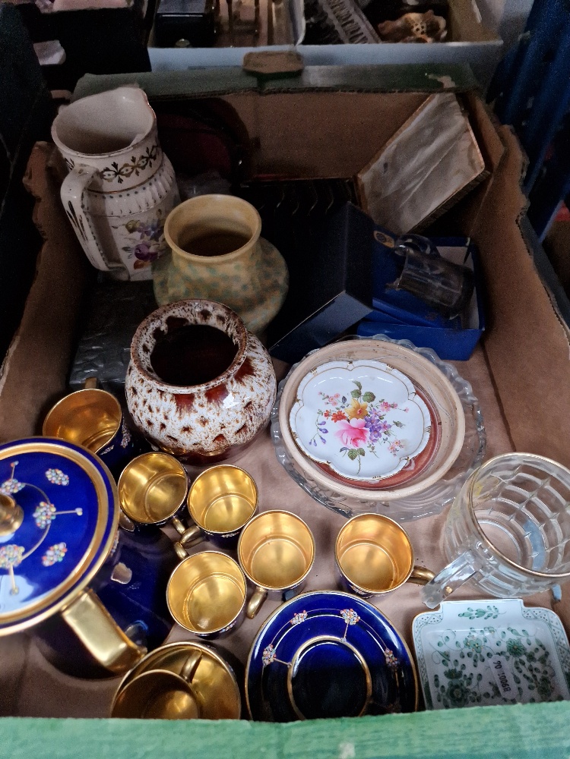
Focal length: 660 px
From the image, the width of the drip glaze vase located at x=206, y=399 is estimated at 5 in.
From where the picture was taken, the white ceramic jug is about 25 in away.
Taking its longest dimension, the white ceramic jug measures about 7 in.
The pressed glass bowl has a width of 8 in.
The real-world width of the blue and gold saucer located at x=327, y=662 is close to 5 in.
The span of the dark blue velvet box located at x=325, y=285 along its longest direction is 6 in.
